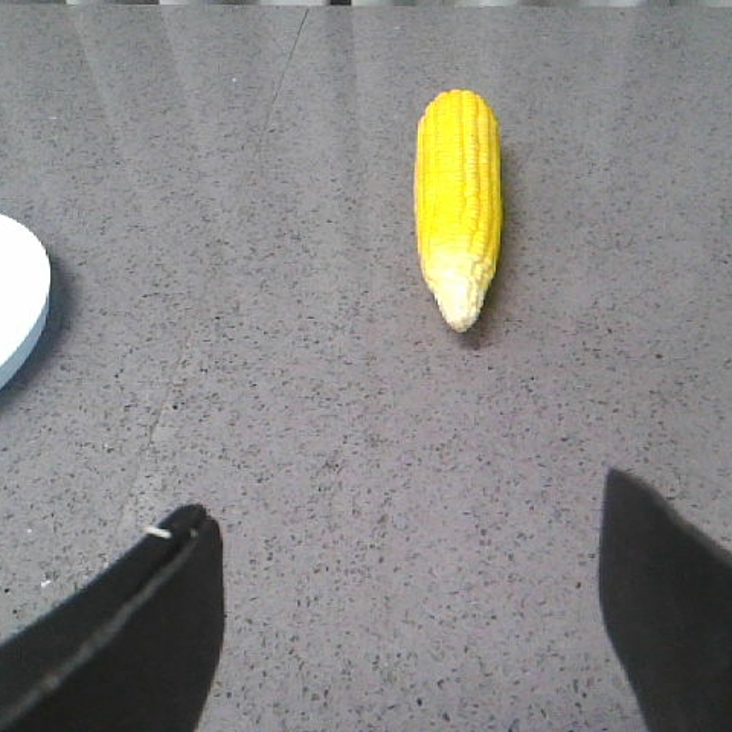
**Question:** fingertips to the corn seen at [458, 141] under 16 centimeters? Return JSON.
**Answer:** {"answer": false}

